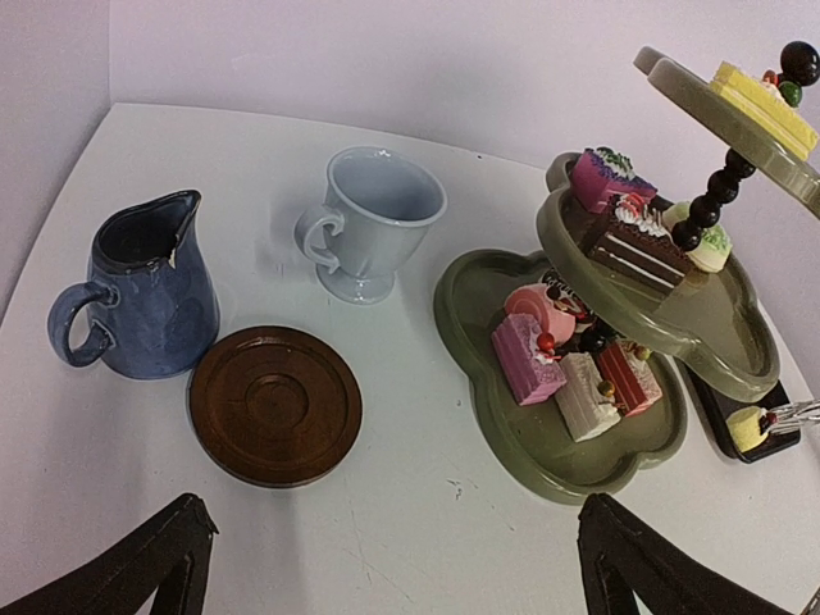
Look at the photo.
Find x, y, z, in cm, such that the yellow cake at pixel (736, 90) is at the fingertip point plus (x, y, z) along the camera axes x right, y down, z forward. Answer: [17.1, -15.9, 6.2]
